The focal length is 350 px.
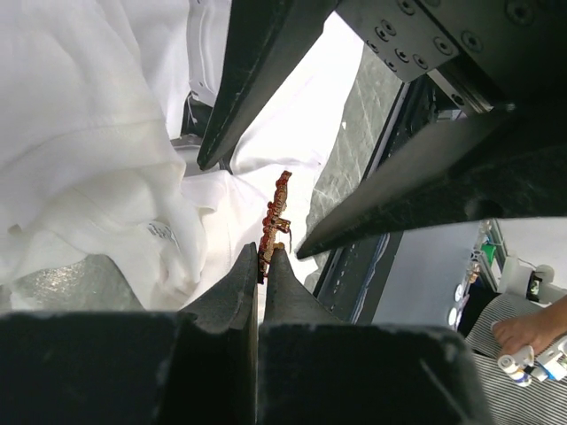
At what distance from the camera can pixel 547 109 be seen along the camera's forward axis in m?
0.076

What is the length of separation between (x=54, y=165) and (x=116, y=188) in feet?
0.110

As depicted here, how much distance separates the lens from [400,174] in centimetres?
10.9

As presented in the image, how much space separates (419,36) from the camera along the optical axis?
0.329 ft

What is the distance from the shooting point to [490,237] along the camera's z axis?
92.7 centimetres

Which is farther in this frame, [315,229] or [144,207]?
[144,207]

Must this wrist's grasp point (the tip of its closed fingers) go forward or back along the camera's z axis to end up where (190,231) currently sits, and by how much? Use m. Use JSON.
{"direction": "forward", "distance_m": 0.073}

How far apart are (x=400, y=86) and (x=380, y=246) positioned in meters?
0.231

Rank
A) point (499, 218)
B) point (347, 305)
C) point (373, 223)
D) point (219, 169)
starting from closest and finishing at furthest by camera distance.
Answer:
1. point (499, 218)
2. point (373, 223)
3. point (219, 169)
4. point (347, 305)

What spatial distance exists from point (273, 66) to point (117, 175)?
0.372 ft

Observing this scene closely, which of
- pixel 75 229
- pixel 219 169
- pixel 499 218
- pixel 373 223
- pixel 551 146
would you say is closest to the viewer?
pixel 551 146

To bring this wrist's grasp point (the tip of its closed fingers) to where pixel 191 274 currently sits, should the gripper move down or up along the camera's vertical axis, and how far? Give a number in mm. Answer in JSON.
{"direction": "down", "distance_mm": 25}

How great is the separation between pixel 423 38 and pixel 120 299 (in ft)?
0.792

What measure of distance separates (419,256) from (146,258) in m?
0.499

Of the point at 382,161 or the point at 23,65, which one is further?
the point at 382,161

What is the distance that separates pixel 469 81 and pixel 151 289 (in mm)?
232

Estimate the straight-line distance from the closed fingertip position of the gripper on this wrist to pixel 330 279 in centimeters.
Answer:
29.5

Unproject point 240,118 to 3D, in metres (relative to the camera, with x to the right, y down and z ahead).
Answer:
(-0.014, -0.033, 0.118)

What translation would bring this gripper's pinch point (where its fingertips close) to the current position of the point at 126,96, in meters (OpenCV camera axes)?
(-0.065, -0.071, 0.006)

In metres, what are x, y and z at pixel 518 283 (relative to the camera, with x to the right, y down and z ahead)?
(0.691, 0.202, 1.002)

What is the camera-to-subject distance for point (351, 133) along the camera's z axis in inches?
16.47

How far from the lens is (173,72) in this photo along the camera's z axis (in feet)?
0.805

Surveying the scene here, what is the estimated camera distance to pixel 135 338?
3.3cm

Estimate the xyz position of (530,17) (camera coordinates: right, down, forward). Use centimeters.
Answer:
(4.8, -3.8, 6.6)

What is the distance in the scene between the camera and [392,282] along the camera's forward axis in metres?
0.546

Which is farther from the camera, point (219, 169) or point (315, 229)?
point (219, 169)

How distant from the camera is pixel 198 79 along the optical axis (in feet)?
0.856
